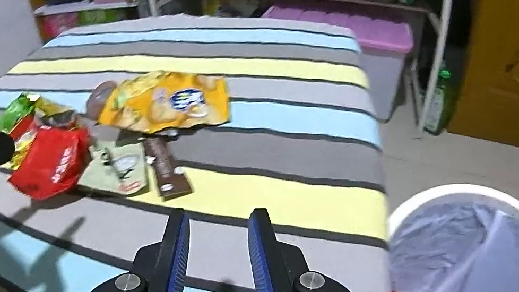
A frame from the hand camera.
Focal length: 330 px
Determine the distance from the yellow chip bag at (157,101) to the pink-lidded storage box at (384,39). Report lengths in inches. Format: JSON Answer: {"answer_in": 34.2}
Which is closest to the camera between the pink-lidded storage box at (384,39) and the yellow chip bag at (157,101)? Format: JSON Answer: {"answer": "yellow chip bag"}
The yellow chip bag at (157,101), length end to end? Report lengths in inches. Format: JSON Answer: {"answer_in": 5.0}
